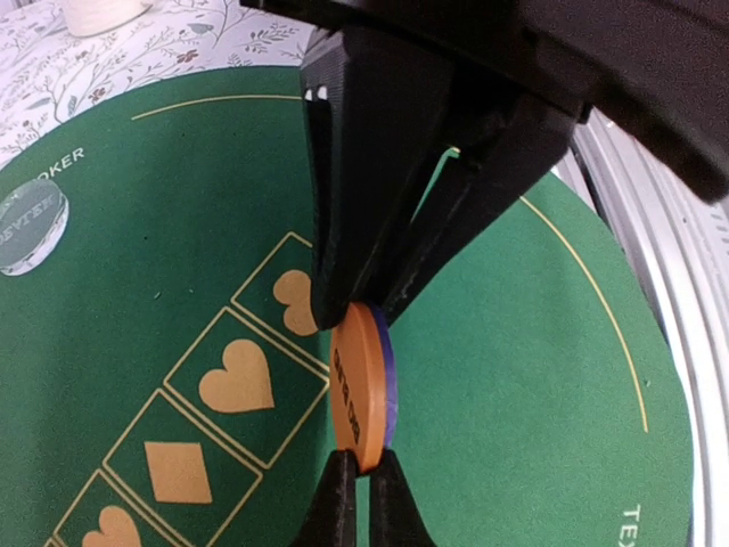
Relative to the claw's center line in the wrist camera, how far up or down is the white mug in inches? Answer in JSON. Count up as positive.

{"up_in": 8}

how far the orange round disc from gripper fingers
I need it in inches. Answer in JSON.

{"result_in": 1}

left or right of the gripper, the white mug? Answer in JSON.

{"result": "left"}

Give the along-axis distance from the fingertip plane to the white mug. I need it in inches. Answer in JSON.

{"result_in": 10}

